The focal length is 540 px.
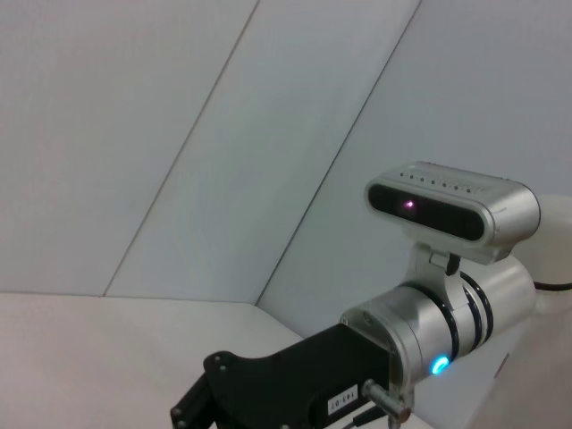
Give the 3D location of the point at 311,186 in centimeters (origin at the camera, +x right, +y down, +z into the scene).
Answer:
(5.3, -5.3, 92.8)

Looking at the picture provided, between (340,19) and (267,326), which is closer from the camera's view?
(340,19)

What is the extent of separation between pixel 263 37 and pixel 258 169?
0.192m

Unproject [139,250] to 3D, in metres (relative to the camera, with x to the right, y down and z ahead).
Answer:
(-0.165, 0.040, 0.644)

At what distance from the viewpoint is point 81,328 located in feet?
1.715

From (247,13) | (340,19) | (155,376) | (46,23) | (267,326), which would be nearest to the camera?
(46,23)

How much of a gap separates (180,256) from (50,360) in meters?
0.289

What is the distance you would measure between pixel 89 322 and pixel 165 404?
0.437 feet

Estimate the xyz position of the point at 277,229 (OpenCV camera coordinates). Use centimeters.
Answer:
(-0.4, 2.0, 90.0)

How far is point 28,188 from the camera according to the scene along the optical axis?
0.483m

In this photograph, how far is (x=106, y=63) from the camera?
49.0cm

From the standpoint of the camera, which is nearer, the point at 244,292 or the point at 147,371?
the point at 147,371

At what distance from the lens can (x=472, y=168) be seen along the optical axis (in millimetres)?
863

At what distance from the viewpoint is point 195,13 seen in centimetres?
54.5

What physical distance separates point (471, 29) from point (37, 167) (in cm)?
71.3

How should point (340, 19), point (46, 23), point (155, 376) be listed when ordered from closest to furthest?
point (46, 23)
point (155, 376)
point (340, 19)

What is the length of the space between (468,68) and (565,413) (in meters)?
1.345

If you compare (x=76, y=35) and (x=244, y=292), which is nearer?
(x=76, y=35)

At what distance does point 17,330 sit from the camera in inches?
17.95

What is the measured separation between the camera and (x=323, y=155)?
907 millimetres

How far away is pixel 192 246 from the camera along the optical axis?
72.6cm

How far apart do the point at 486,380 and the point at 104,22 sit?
709mm

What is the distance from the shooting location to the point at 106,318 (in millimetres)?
573
